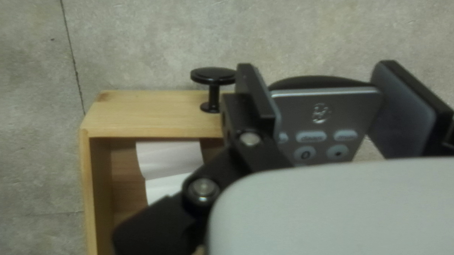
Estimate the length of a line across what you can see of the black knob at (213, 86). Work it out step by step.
Actual size ~ 2.9 cm
Edges: (213, 66), (213, 112)
Size in pixels = 112 - 66 = 46 px
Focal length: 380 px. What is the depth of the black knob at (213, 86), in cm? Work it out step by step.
Distance from the camera = focal length * actual size / size in pixels = 380 * 2.9 / 46 = 24.0 cm
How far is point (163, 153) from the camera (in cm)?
24.3
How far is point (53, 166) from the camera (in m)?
0.31
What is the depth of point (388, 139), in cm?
14.4
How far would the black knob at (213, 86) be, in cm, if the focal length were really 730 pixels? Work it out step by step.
Distance from the camera = focal length * actual size / size in pixels = 730 * 2.9 / 46 = 46.0 cm
